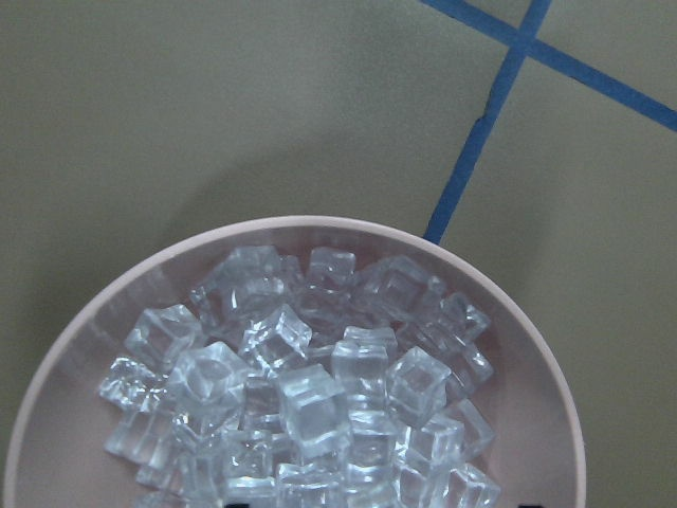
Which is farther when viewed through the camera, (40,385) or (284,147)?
(284,147)

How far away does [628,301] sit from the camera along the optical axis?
0.277 metres

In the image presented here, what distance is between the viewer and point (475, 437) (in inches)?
8.86

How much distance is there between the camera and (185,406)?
0.205 m

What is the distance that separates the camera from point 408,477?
0.207m

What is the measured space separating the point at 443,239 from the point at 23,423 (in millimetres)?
203

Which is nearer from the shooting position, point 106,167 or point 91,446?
point 91,446

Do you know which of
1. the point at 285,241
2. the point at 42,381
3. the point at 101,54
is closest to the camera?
the point at 42,381

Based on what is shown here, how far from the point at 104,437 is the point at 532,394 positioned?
0.179 m

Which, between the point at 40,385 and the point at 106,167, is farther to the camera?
the point at 106,167

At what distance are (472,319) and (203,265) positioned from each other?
0.110m

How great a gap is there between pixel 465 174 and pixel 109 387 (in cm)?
20.0

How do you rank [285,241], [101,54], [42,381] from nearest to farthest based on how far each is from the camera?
[42,381], [285,241], [101,54]

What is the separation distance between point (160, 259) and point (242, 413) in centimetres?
9.0

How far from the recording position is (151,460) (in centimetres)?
21.5

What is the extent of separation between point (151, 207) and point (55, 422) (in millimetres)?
114

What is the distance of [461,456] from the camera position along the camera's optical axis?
8.72 inches

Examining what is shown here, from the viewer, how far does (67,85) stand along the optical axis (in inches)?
9.67

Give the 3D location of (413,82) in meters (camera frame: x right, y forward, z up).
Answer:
(0.039, 0.258, 0.090)

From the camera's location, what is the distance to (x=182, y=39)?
9.76 inches

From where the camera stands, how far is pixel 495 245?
0.269 m

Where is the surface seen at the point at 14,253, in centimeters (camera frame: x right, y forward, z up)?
(-16.7, 25.0, -0.1)

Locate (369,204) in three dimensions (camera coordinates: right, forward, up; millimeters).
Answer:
(16, 261, 25)
